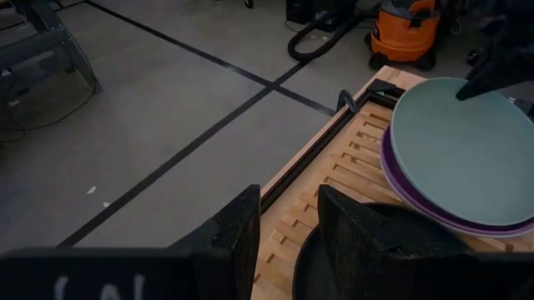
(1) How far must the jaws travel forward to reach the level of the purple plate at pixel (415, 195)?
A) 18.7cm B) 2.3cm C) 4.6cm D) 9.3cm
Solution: A
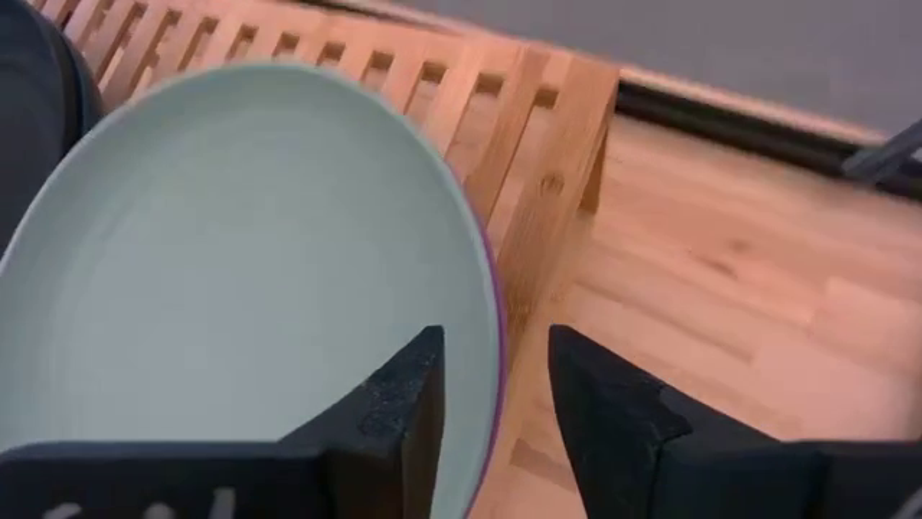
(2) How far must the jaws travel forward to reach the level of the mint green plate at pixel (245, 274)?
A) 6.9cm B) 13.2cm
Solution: A
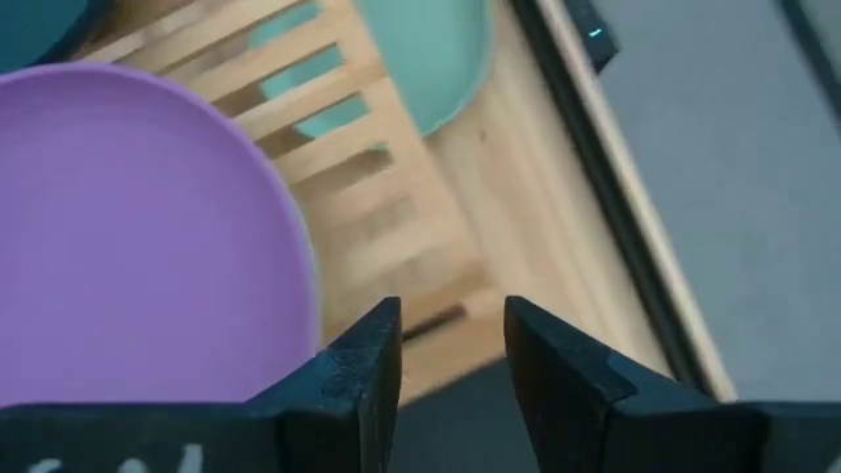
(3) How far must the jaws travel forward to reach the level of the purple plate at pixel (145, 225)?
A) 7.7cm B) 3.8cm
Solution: A
